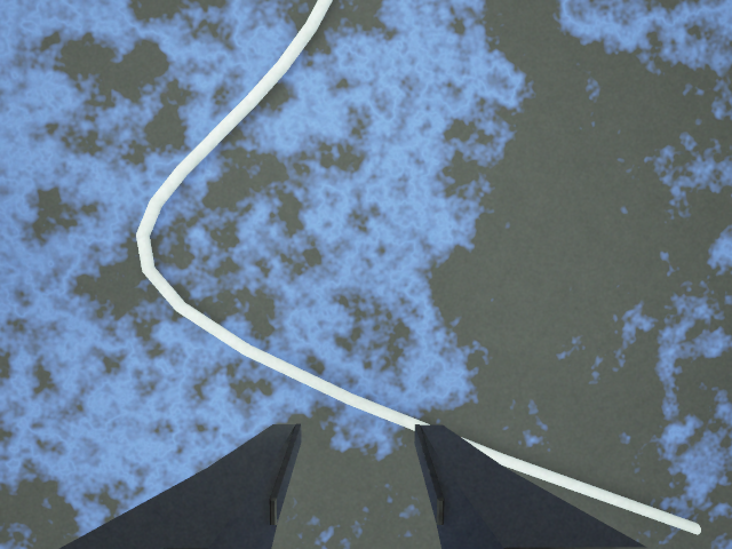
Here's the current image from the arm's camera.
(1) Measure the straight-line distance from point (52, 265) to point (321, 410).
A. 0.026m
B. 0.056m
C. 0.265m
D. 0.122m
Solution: D
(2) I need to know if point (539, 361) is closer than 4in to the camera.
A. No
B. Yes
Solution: A
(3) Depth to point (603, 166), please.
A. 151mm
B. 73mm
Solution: A
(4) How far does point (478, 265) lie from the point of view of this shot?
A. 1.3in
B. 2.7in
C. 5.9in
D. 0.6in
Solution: C
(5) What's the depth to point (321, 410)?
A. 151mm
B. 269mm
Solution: A
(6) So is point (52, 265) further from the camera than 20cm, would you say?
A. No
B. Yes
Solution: A
